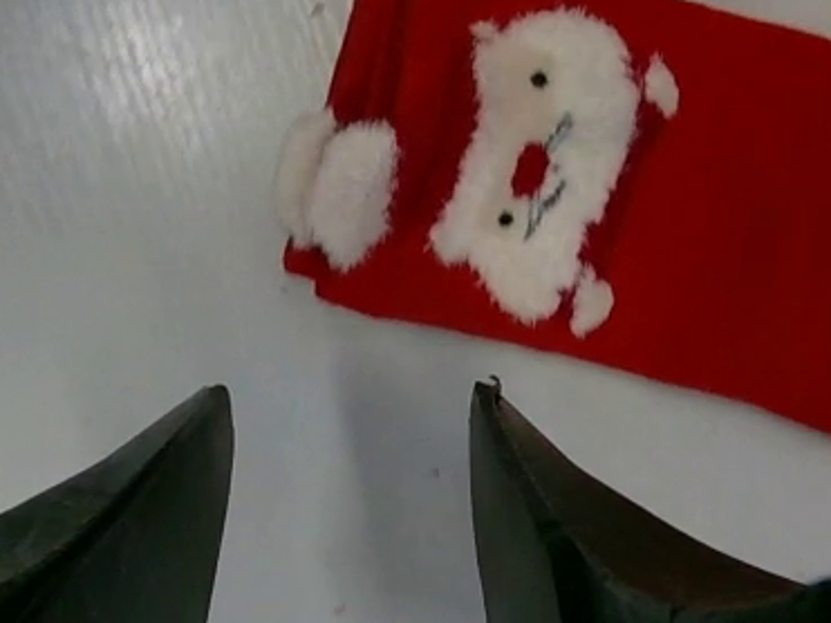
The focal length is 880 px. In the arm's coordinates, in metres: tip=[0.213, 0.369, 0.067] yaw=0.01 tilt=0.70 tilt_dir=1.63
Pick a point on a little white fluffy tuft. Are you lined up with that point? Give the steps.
Little white fluffy tuft: pixel (352, 189)
Spot straight below the gripper: (367, 342)
Error right in the picture ≈ -0.002 m
Error up in the picture ≈ 0.036 m
Picture right, in the arm's axes = (cos(yaw), sin(yaw)) = (cos(0.01), sin(0.01)) = (1.000, 0.010)
Picture up, in the arm's axes = (-sin(yaw), cos(yaw)) = (-0.010, 1.000)
Move = error right × picture right + error up × picture up = -0.002 × (1.000, 0.010) + 0.036 × (-0.010, 1.000) = (-0.002, 0.036) m
Goal = tip + move = (0.213, 0.369) + (-0.002, 0.036) = (0.211, 0.405) m
Distance to move = √((-0.002)² + 0.036²) = 0.036 m
Lined up (within 0.02 m)? 0.036 ≥ 0.02, so no
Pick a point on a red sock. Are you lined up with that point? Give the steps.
Red sock: pixel (567, 160)
Spot straight below the gripper: (367, 342)
Error right in the picture ≈ 0.042 m
Error up in the picture ≈ 0.041 m
Picture right, in the arm's axes = (cos(yaw), sin(yaw)) = (cos(0.01), sin(0.01)) = (1.000, 0.010)
Picture up, in the arm's axes = (-sin(yaw), cos(yaw)) = (-0.010, 1.000)
Move = error right × picture right + error up × picture up = 0.042 × (1.000, 0.010) + 0.041 × (-0.010, 1.000) = (0.042, 0.041) m
Goal = tip + move = (0.213, 0.369) + (0.042, 0.041) = (0.255, 0.410) m
Distance to move = √(0.042² + 0.041²) = 0.059 m
Lined up (within 0.02 m)? 0.059 ≥ 0.02, so no
